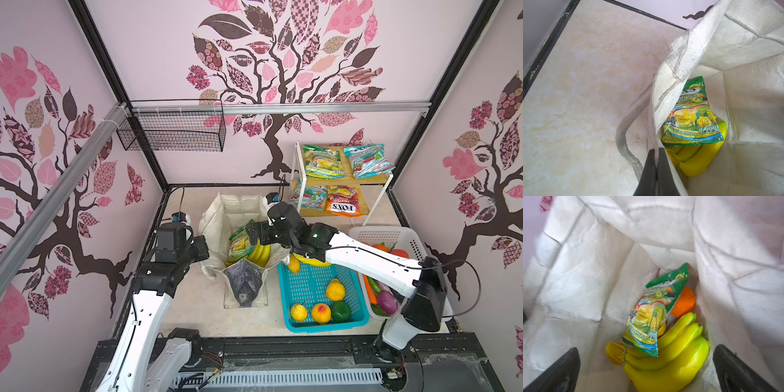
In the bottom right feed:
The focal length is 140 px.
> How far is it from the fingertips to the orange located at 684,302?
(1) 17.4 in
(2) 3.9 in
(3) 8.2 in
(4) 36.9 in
3
